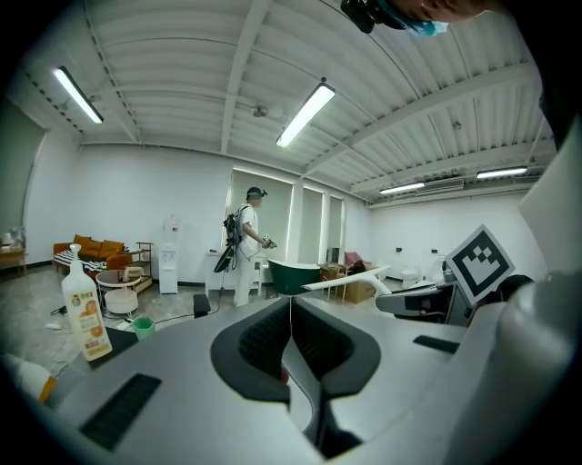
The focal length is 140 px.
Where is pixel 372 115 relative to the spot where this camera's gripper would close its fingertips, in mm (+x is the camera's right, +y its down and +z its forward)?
(1230, -1786, 1432)

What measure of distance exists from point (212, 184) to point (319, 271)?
3.168 metres

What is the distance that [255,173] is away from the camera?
10.472ft

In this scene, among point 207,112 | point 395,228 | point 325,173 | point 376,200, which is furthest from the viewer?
point 376,200

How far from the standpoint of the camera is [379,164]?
2852 millimetres

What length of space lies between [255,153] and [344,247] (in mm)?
3842

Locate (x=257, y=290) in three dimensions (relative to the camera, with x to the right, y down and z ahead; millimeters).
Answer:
(-703, 1301, 2778)

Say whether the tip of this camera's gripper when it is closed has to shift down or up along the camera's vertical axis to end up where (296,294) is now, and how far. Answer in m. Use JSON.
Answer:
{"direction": "down", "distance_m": 1.383}

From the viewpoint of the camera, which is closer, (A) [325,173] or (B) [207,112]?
(B) [207,112]

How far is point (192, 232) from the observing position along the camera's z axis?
8.076 feet

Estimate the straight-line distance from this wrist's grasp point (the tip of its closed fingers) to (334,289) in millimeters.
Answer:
3254

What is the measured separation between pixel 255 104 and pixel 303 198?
2739 millimetres

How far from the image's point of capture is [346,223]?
447.5 centimetres

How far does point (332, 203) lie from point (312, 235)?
4.272ft

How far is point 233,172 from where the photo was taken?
297.7 centimetres

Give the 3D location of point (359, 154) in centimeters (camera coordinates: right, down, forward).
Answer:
(133.9, -146.0, 231.6)

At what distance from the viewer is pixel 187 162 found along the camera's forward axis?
2.394m

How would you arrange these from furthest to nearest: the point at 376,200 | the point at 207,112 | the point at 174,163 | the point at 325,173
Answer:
the point at 376,200
the point at 325,173
the point at 174,163
the point at 207,112

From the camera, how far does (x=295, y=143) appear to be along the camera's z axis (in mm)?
2523

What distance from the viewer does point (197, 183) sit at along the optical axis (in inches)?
99.18

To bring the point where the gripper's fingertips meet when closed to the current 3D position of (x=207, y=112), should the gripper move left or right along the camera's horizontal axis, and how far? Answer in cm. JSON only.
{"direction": "left", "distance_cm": 135.3}

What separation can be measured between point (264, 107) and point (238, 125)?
3.367ft

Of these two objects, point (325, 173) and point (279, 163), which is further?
point (325, 173)

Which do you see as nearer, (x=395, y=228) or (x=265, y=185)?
(x=265, y=185)

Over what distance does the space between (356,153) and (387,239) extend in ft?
12.448

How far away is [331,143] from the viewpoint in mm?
2431

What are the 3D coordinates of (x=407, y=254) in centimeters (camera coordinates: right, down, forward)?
(401.5, 85.6, 384.5)
